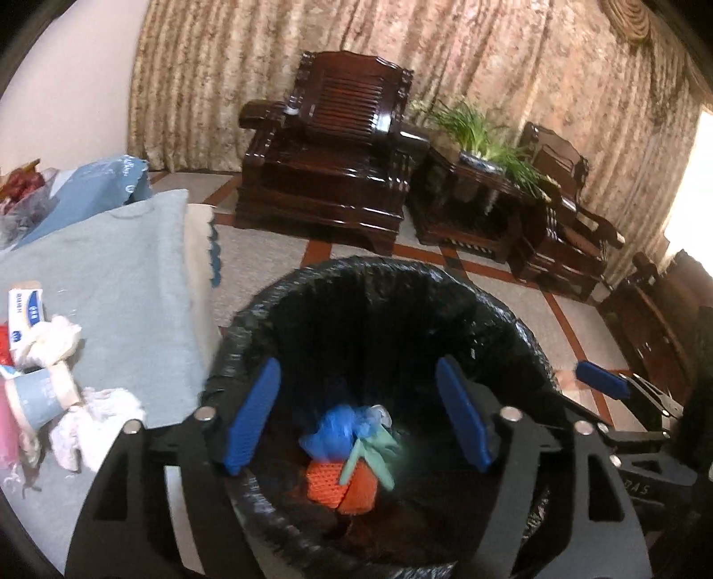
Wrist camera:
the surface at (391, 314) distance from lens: 13.3 inches
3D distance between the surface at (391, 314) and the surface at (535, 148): 79.7 inches
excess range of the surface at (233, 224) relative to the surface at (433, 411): 35.2 inches
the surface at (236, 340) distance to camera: 7.7 inches
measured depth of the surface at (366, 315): 13.1 inches
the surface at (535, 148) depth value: 58.9 inches
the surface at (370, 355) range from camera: 14.3 inches
